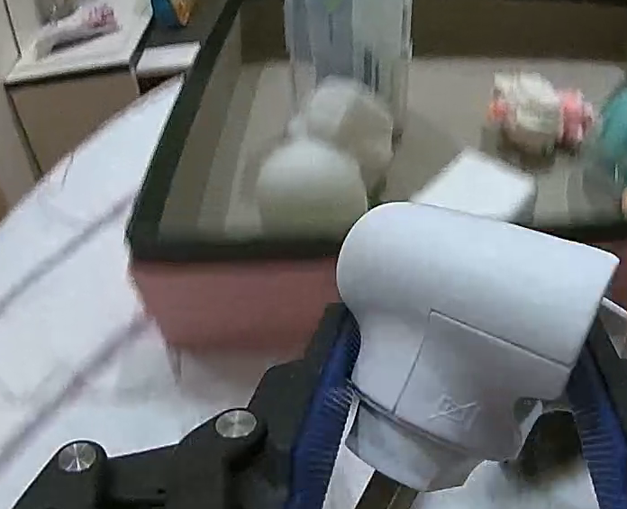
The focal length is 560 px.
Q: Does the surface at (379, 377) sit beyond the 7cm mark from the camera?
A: yes
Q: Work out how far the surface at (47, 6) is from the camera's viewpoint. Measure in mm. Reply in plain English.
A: The range from the camera to the surface at (47, 6) is 1105mm.
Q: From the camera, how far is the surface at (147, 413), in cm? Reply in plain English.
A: The surface at (147, 413) lies at roughly 19.6cm from the camera.
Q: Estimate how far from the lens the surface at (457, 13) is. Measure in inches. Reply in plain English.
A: The surface at (457, 13) sits 13.2in from the camera.
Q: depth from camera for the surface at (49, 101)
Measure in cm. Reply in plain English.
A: The distance from the camera to the surface at (49, 101) is 101.9cm.
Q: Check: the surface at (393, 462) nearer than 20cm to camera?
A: yes
